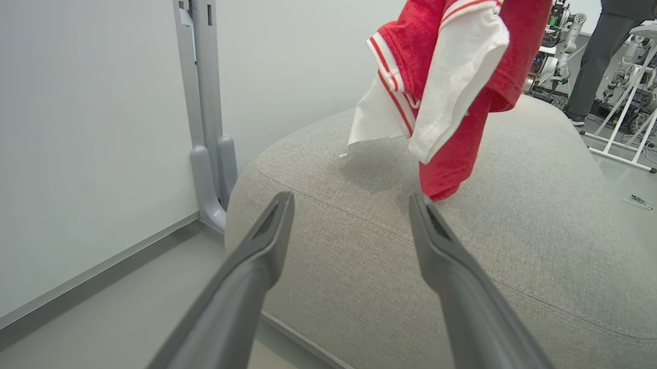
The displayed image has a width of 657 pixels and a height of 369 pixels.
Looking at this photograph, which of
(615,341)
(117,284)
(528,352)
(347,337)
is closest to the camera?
(528,352)

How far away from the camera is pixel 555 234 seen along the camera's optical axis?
29.6cm

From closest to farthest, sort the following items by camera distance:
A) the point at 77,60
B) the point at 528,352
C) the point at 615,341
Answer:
the point at 528,352 < the point at 615,341 < the point at 77,60

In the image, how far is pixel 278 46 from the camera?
0.74 meters

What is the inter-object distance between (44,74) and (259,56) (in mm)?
411

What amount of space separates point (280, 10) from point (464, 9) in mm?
587

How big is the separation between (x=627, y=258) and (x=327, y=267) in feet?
1.09

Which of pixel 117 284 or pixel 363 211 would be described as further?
pixel 117 284

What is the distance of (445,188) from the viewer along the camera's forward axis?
0.32 m

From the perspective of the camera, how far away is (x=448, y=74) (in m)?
0.25

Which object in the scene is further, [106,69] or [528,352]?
[106,69]

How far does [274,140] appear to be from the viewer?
862 millimetres

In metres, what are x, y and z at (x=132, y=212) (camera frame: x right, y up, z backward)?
(-0.390, -0.056, -0.576)

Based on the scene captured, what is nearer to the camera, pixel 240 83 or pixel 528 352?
pixel 528 352

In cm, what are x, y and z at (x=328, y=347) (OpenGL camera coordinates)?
(0.0, -23.6, -39.5)

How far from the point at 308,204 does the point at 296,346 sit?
0.32 m

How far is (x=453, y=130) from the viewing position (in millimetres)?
253

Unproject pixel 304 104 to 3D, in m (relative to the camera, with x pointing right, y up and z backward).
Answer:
(-0.072, 0.249, -0.916)

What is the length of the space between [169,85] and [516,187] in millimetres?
608

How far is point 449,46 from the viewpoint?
24.5cm

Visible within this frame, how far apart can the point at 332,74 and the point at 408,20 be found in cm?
72.4

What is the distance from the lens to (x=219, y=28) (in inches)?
23.49

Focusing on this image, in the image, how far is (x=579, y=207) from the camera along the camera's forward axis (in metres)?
0.34
